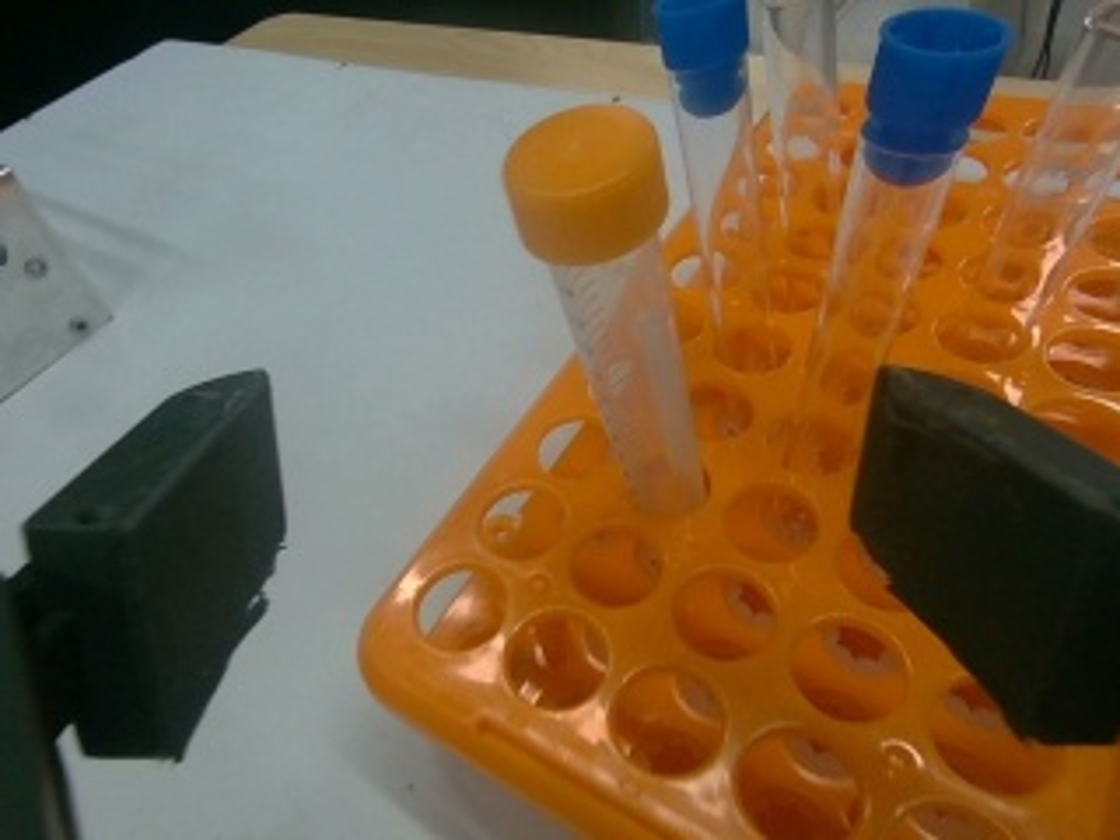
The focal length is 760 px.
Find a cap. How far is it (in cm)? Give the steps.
Position in the image: (582, 162)
Endpoints: (568, 110), (606, 259)
Span in the image = sqrt((606 - 568)**2 + (259 - 110)**2) = 154 px
True span ~ 2.1 cm
Depth = focal length * true span / span in the image = 760 * 2.1 / 154 = 10.4 cm
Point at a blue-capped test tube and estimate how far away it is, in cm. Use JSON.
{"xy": [687, 50], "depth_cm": 13.6}
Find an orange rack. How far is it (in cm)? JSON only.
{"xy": [680, 670], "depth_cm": 13.5}
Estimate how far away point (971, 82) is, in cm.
9.9
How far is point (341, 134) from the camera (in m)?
0.41
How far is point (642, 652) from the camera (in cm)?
13.8
